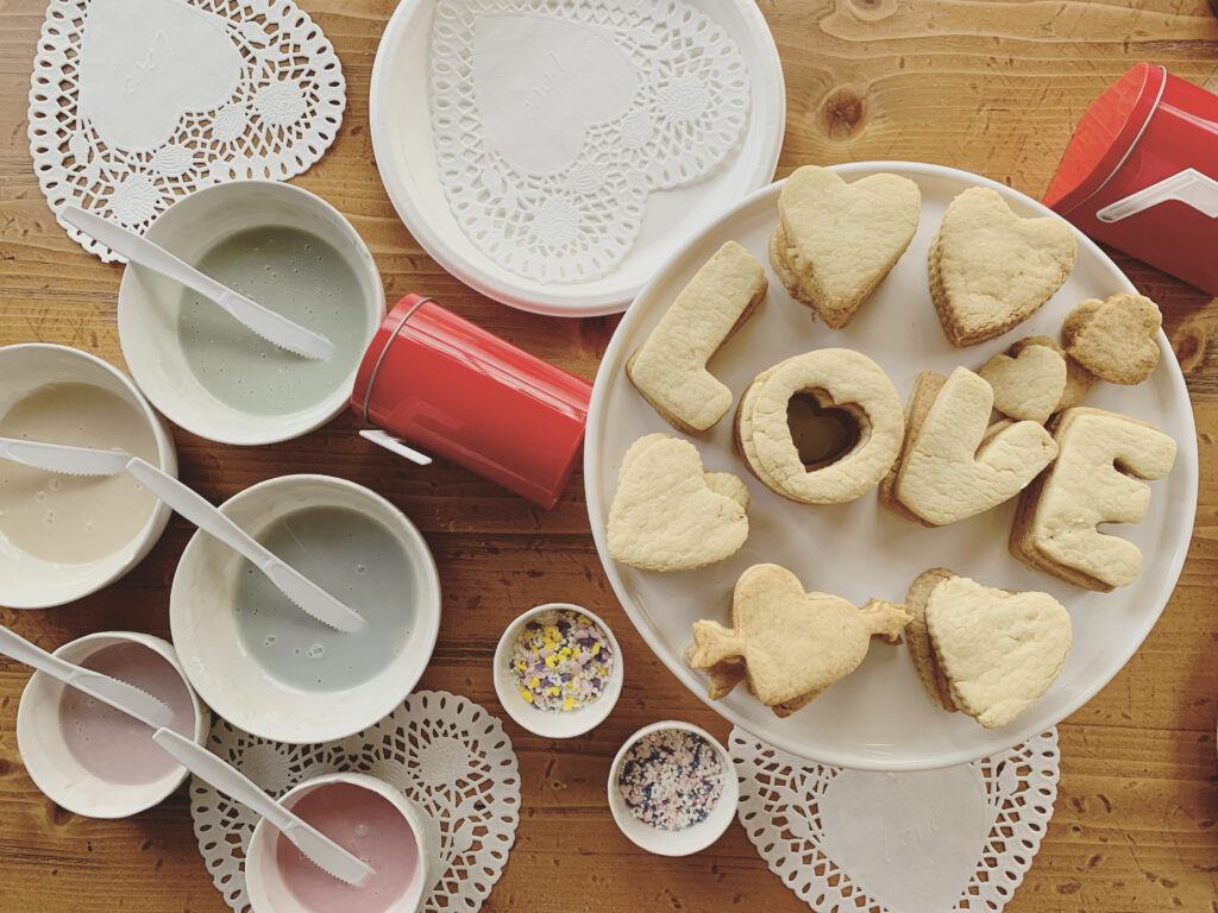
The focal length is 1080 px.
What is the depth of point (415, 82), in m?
0.649
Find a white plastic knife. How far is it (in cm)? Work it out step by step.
Pixel: (201, 284)
Edges: (64, 208), (331, 354)
Apparent size = sqrt((331 - 64)^2 + (354 - 208)^2) = 304 px
Actual size ≈ 17.0 cm
Distance from the camera = focal length * actual size / apparent size = 1080 * 17.0 / 304 = 60.4 cm
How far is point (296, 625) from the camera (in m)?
0.644
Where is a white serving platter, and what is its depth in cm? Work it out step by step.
Pixel: (867, 527)
Edges: (639, 298), (1106, 682)
Apparent size = sqrt((1106 - 639)^2 + (682 - 298)^2) = 605 px
Actual size ≈ 30.4 cm
Distance from the camera = focal length * actual size / apparent size = 1080 * 30.4 / 605 = 54.3 cm
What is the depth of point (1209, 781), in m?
0.667
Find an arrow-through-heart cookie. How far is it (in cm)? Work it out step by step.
Pixel: (791, 638)
Edges: (686, 653), (908, 621)
Apparent size = sqrt((908 - 686)^2 + (653 - 621)^2) = 224 px
Actual size ≈ 10.8 cm
Distance from the camera = focal length * actual size / apparent size = 1080 * 10.8 / 224 = 52.1 cm
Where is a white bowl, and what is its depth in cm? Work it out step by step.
Pixel: (243, 669)
Edges: (228, 718), (371, 492)
Apparent size = sqrt((371 - 228)^2 + (718 - 492)^2) = 267 px
Actual size ≈ 15.6 cm
Distance from the camera = focal length * actual size / apparent size = 1080 * 15.6 / 267 = 63.1 cm
